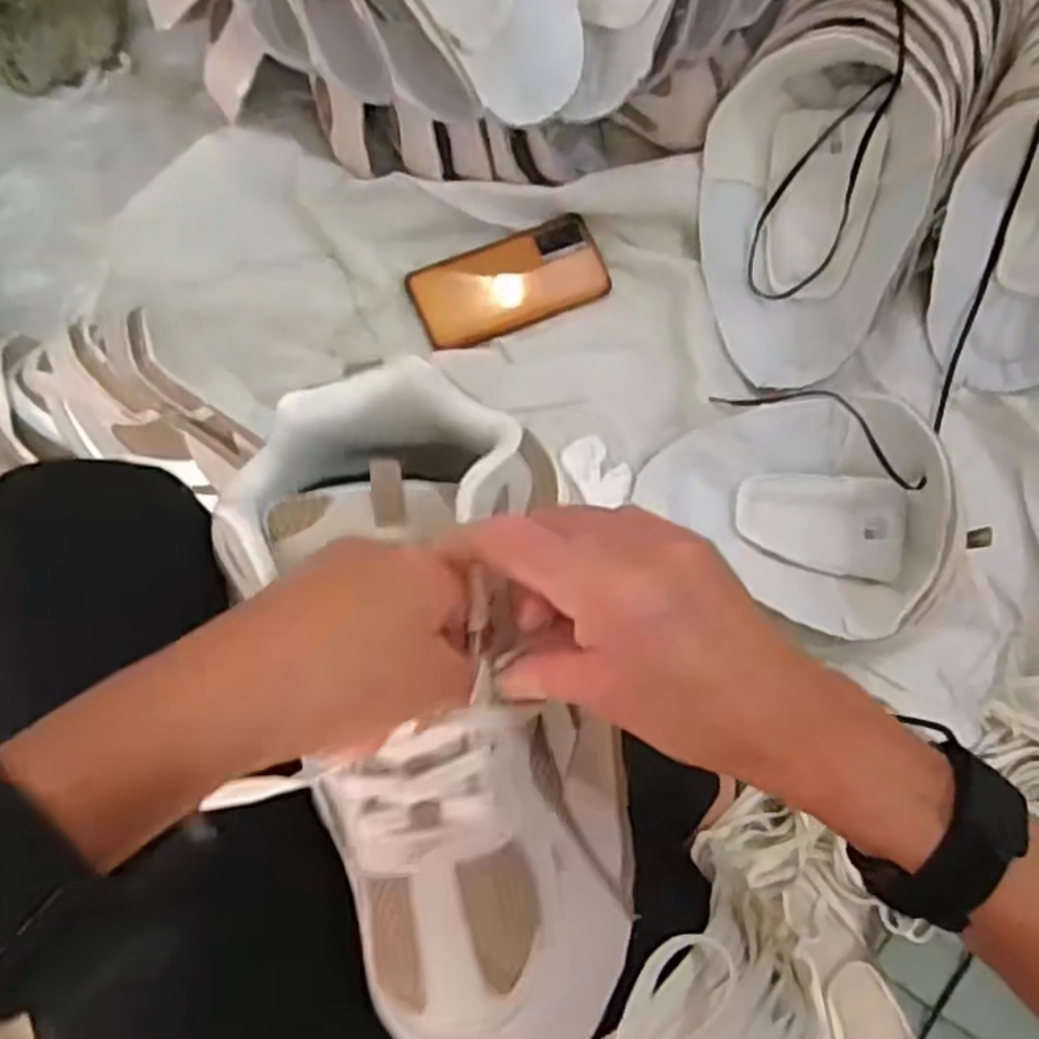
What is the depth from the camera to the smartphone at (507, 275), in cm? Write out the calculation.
Opposite edges: (417, 319), (599, 251)
Real size across the view ≈ 16.6 cm
Size in the image = √((599 − 417)² + (319 − 251)²) = 194 px
Focal length ≈ 860 px
Depth = focal length × real size ÷ size in the image = 860 × 16.6 ÷ 194 = 73.6 cm
